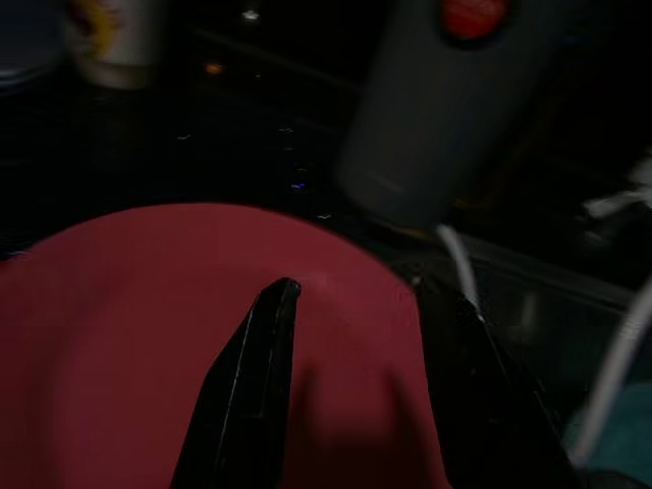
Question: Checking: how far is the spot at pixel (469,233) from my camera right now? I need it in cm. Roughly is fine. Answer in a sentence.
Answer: The distance between the lens and the spot at pixel (469,233) is 37 centimeters.

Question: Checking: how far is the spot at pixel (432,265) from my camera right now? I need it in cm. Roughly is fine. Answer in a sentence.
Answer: The distance between the lens and the spot at pixel (432,265) is 35 centimeters.

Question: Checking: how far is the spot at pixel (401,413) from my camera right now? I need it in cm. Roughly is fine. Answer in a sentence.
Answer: The distance between the lens and the spot at pixel (401,413) is 20 centimeters.

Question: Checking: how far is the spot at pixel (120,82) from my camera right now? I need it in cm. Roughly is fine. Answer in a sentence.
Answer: The distance between the lens and the spot at pixel (120,82) is 36 centimeters.

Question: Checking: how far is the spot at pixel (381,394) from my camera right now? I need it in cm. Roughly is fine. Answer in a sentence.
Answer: The distance between the lens and the spot at pixel (381,394) is 21 centimeters.

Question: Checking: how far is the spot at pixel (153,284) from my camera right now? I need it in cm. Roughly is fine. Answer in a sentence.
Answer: The distance between the lens and the spot at pixel (153,284) is 21 centimeters.

